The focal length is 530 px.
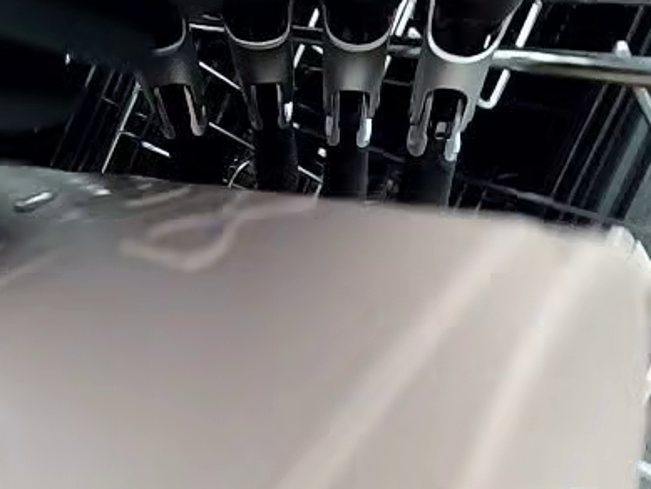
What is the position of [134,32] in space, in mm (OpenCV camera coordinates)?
(-21, -23, 57)

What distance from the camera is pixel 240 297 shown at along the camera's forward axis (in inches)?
3.35

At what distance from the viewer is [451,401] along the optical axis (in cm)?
7.1

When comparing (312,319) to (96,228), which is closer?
(312,319)

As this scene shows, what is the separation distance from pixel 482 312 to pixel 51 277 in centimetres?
7.5

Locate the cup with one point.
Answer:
[246, 394]

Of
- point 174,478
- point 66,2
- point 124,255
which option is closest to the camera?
point 66,2

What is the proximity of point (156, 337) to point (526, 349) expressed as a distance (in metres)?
0.054

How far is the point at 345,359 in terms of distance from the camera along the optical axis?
0.251 ft

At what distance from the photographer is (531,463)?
75mm

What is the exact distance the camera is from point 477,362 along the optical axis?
2.90 inches

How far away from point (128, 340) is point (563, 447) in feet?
0.209

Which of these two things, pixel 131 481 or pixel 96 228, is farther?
pixel 96 228

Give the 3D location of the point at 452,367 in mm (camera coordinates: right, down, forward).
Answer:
(17, 17, 74)

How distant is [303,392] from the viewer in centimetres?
7.4

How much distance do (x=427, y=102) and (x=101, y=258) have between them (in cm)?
8.3

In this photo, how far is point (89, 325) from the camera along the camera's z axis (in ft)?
0.274

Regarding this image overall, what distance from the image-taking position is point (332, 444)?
0.069m
